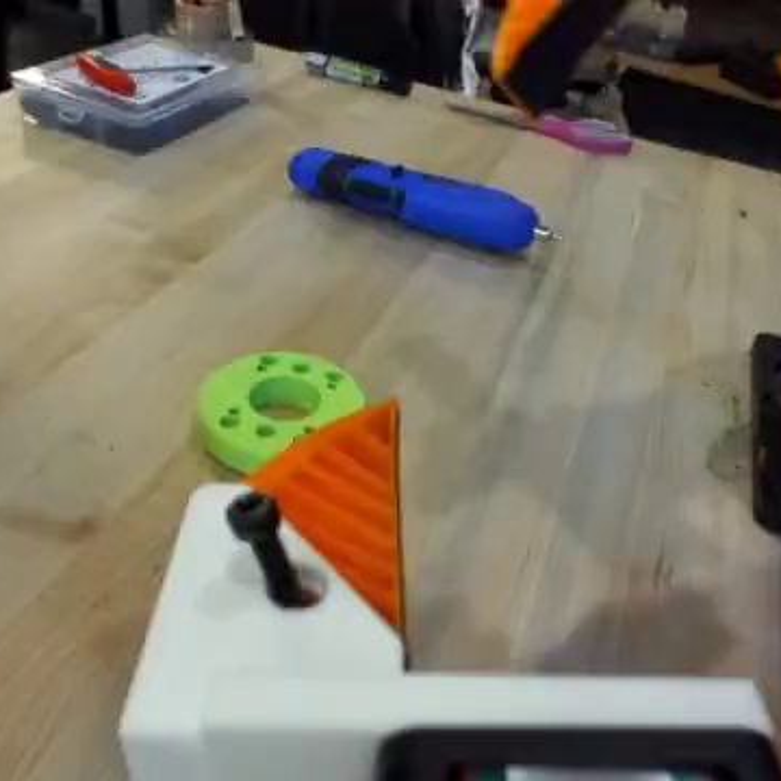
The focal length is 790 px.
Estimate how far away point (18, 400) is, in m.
0.413
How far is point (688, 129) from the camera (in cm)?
158.7
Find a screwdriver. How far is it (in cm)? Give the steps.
Location: (417, 200)
Edge pixels: (409, 226), (424, 174)
Size in the image = sqrt((424 - 409)^2 + (226 - 174)^2) = 54 px
True size ≈ 4.1 cm
Depth = focal length * true size / size in the image = 790 * 4.1 / 54 = 60.0 cm
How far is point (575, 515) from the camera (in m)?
0.404
